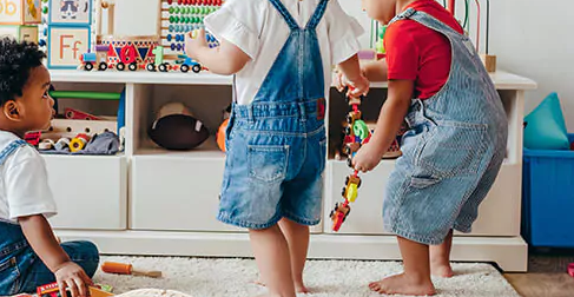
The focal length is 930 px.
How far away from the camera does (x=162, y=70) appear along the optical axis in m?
2.45

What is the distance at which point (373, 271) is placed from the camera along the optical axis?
2.31 metres

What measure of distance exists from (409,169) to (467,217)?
0.23m

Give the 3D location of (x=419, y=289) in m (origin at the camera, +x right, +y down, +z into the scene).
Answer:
(0.30, 0.32, 2.12)

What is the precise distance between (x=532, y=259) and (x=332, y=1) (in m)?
1.02

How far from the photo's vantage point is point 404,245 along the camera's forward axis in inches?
83.9

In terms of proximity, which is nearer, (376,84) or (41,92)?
(41,92)

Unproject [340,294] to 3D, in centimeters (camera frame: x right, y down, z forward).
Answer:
(12, 33, 212)

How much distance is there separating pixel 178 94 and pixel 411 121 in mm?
930

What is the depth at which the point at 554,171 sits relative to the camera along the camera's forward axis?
252cm

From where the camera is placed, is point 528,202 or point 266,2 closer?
point 266,2

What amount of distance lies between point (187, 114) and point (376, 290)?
73 centimetres

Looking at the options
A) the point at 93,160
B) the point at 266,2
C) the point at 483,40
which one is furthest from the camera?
the point at 483,40

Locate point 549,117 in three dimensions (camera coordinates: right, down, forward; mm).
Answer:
(729, -87, 2618)

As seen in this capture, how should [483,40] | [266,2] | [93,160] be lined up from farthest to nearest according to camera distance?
1. [483,40]
2. [93,160]
3. [266,2]

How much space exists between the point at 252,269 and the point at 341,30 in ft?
2.25

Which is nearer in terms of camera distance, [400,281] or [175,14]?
[400,281]

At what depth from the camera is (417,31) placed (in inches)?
78.7

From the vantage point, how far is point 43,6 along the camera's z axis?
268 cm

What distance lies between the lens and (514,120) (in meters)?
2.41

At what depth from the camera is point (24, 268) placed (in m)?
2.01

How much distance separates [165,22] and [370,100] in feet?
2.15

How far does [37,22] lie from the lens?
2.57 meters
